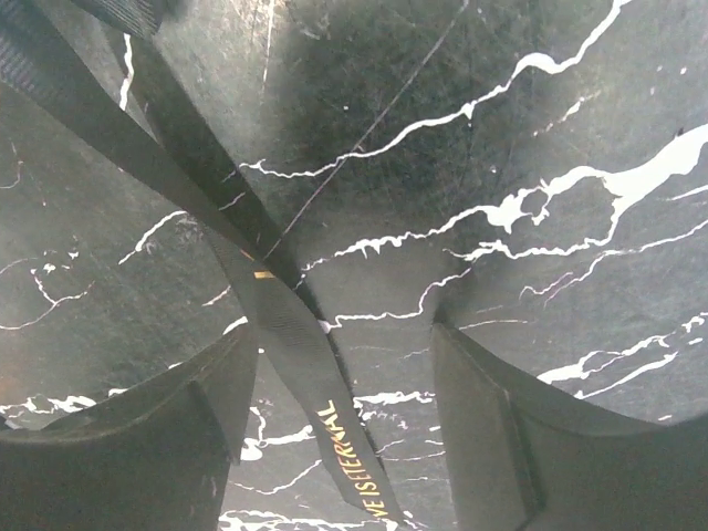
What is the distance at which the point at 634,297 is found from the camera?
13.3 centimetres

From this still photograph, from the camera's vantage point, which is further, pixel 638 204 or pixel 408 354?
pixel 408 354

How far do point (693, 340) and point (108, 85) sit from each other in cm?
17.4

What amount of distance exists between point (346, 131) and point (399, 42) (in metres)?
0.023

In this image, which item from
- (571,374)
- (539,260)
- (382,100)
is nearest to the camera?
(382,100)

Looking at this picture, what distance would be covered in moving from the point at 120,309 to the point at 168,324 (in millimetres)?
18

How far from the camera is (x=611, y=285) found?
13.3 centimetres

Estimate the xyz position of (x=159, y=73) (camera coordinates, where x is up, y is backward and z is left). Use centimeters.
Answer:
(4.6, -11.4, 4.6)

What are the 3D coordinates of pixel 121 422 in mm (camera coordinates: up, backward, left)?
(-24, -71, 35)

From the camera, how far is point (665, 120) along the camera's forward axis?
104mm

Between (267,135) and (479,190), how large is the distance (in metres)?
0.055

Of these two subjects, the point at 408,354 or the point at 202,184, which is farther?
the point at 408,354

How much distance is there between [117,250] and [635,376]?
169 mm

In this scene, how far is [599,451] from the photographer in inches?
1.94

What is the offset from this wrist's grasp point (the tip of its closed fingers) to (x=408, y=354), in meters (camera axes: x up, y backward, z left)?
(-0.009, -0.011, -0.022)

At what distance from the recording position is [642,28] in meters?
0.095

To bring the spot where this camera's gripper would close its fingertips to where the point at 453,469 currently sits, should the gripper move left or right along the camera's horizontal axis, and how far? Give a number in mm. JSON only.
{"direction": "right", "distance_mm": 28}

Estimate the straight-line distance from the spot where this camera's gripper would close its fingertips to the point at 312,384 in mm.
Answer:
38

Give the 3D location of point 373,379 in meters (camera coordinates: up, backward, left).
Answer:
(-0.041, -0.171, -0.007)

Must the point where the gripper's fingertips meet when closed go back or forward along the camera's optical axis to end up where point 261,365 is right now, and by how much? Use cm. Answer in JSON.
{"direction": "forward", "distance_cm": 2.6}

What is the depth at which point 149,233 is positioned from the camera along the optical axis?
14.5 cm

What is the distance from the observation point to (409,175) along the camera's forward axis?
12.1 cm

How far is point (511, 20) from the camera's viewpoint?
97 mm

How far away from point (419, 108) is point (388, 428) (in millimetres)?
126

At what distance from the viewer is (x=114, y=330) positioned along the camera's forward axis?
17.5 centimetres

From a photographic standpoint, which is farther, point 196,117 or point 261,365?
point 261,365

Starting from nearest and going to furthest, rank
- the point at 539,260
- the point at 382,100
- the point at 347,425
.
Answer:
1. the point at 382,100
2. the point at 539,260
3. the point at 347,425
